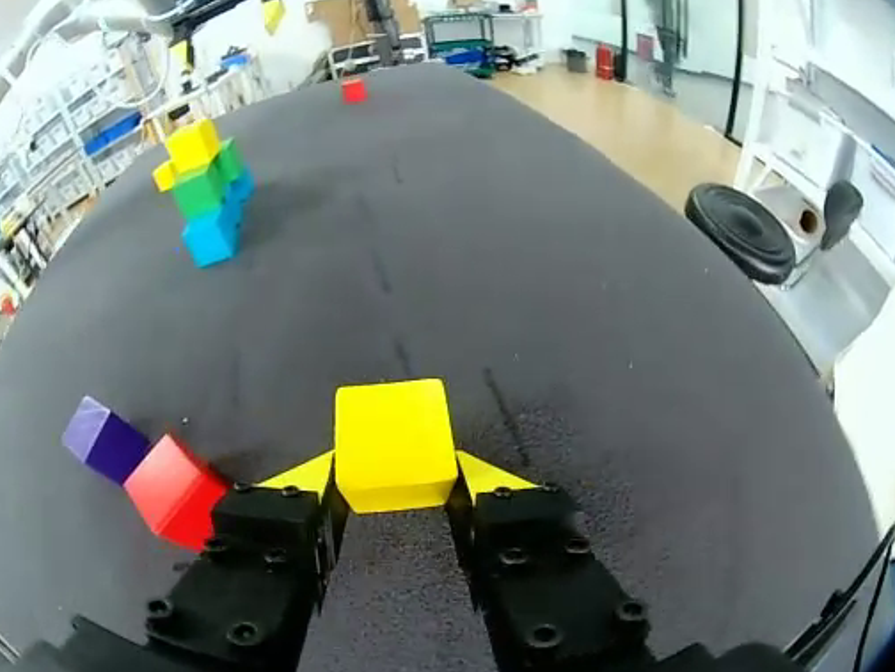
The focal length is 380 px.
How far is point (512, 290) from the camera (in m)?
0.180
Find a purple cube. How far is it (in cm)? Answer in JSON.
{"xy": [105, 443], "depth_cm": 11.9}
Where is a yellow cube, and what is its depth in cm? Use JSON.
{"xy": [393, 464], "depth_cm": 9.3}
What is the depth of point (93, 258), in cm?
30.3
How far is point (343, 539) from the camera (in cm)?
11.3
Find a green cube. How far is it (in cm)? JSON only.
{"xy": [199, 191], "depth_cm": 22.0}
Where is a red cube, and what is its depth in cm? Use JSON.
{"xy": [173, 488], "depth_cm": 9.9}
